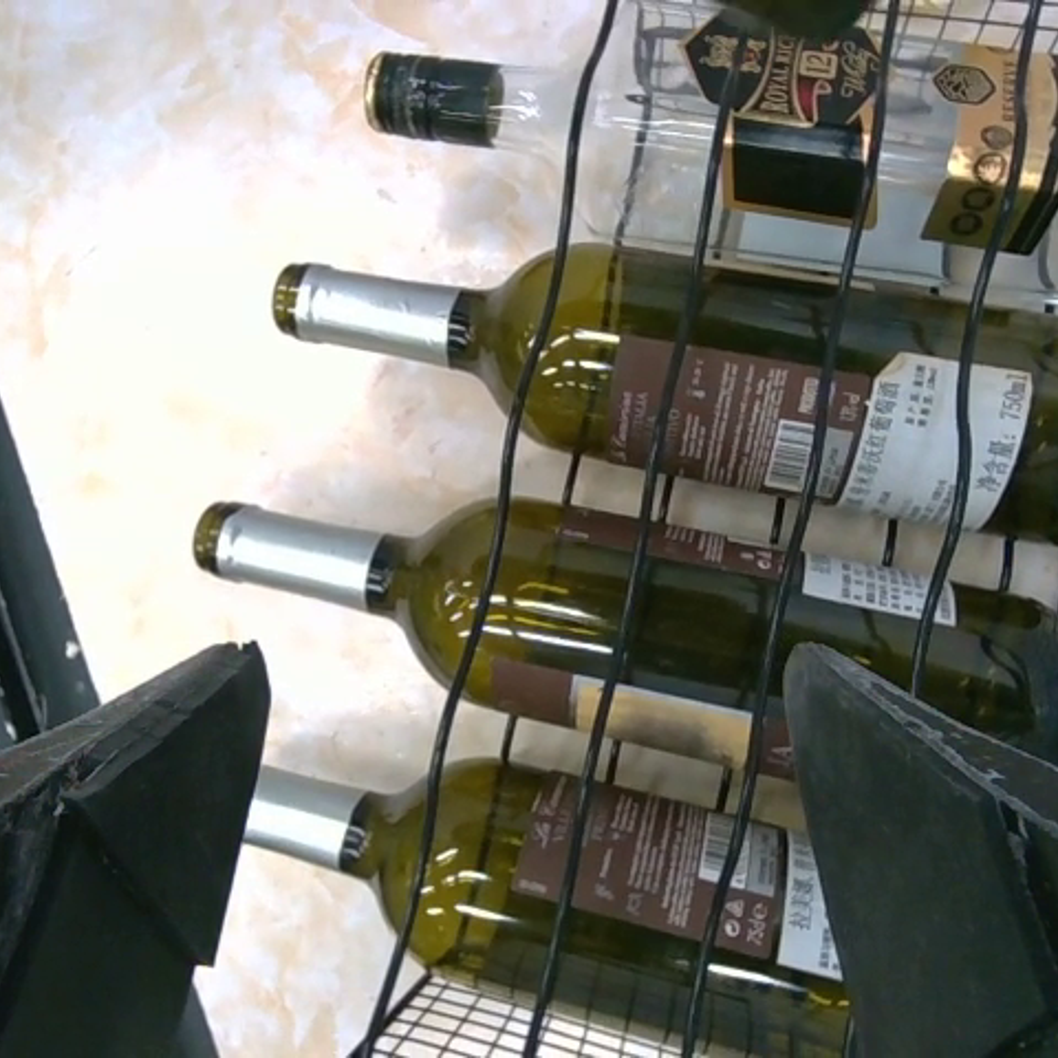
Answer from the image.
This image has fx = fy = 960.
[request] To end up at the wine bottle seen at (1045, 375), should the black bottle cap seen at (435, 98) be nudged left or right?
[reply] right
[request] Which direction in the image, down or up, should the black bottle cap seen at (435, 98) be moved toward the wine bottle?
[reply] down
[request] Considering only width, is the black bottle cap seen at (435, 98) too wide to pass between fingers opened to 5.4 cm? (Y/N)
[reply] N
